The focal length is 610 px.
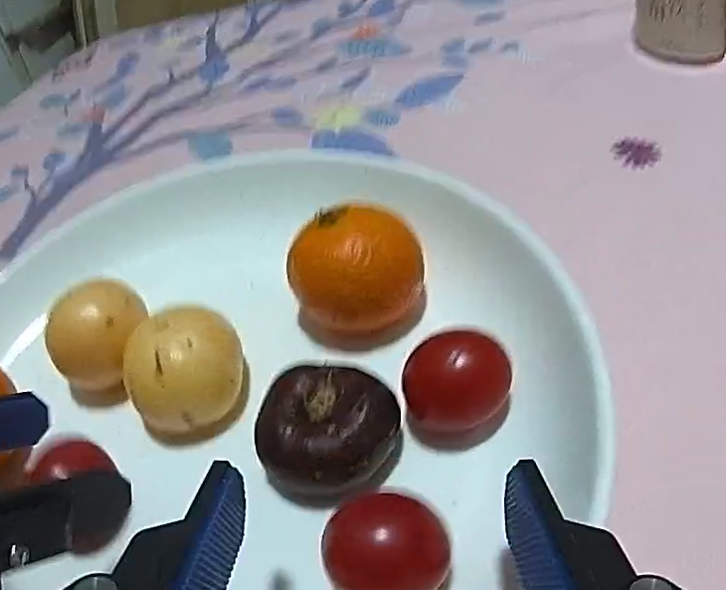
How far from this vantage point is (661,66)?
13.54 inches

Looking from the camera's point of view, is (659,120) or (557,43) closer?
(659,120)

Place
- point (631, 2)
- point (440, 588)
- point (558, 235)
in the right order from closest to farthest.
point (440, 588) < point (558, 235) < point (631, 2)

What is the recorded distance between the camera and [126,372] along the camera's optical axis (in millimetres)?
190

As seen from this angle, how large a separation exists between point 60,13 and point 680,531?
1.774 m

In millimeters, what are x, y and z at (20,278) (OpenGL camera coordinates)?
(-153, 9, -244)

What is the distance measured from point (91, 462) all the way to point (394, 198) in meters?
0.145

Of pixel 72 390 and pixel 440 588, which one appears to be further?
pixel 72 390

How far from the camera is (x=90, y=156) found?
0.394m

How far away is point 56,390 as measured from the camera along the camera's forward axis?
0.226 meters

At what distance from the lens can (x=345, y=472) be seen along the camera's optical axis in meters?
0.161

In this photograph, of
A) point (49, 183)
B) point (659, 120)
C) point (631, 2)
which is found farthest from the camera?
point (631, 2)

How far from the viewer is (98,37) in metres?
1.398

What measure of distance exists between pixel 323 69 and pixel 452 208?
0.819 feet

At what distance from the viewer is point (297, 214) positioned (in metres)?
0.254

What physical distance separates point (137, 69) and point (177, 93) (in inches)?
4.23

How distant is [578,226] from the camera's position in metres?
0.246

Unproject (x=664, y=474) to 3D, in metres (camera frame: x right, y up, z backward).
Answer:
(0.089, -0.052, -0.160)

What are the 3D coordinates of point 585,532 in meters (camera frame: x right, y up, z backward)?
(0.037, -0.039, -0.092)

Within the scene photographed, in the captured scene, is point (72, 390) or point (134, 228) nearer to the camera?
point (72, 390)

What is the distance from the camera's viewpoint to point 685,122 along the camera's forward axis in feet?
0.955

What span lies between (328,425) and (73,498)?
7.2cm

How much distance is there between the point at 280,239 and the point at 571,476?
15.9cm
